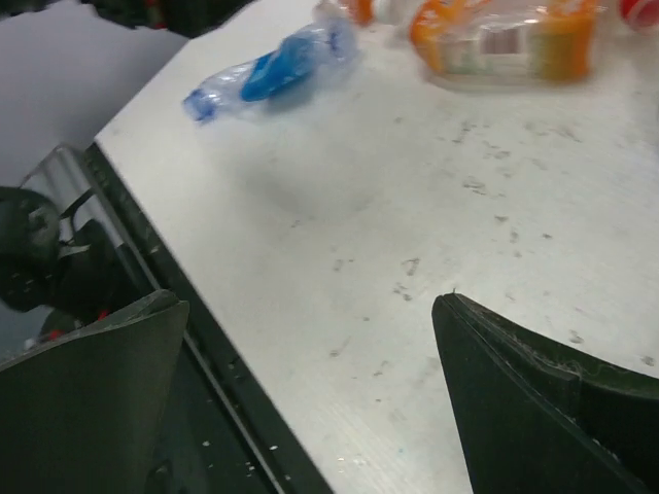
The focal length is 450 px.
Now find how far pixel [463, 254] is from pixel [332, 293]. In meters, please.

approximately 0.104 meters

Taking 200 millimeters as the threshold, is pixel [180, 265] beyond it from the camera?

yes

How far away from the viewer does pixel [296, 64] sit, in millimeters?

approximately 432 millimeters

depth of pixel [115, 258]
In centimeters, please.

approximately 46.2 centimeters

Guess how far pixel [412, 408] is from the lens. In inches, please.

approximately 11.6 inches

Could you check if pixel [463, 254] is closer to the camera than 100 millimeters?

no

